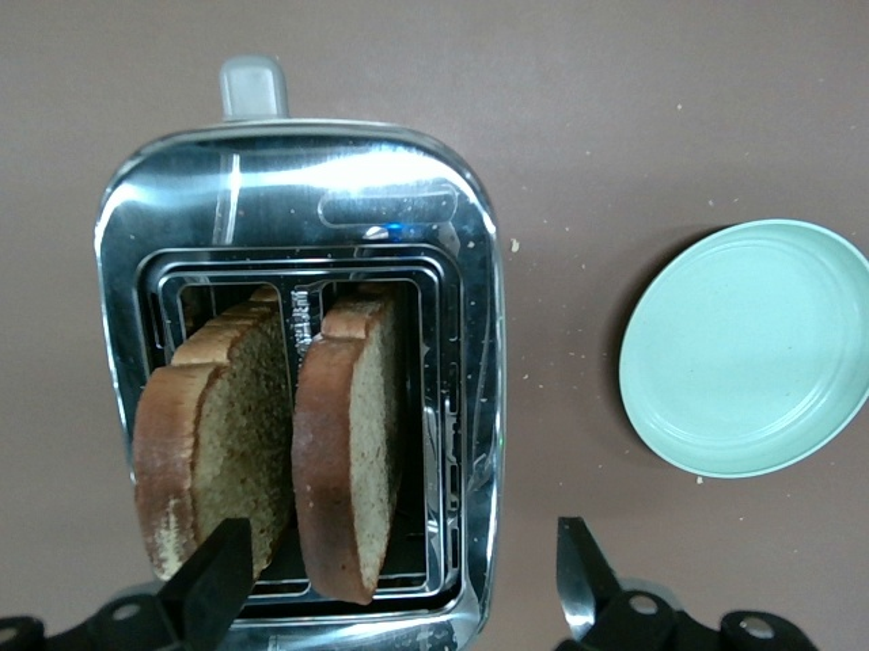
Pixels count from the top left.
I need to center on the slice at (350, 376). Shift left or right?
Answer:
Looks like left.
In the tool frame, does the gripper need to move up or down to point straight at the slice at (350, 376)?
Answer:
You'd move up.
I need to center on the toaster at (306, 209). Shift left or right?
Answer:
Looks like left.
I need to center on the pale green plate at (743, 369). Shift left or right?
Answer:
Looks like right.
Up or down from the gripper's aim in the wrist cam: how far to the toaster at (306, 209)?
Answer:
103 mm up in the wrist view.
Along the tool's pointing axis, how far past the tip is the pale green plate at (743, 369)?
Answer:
242 mm.
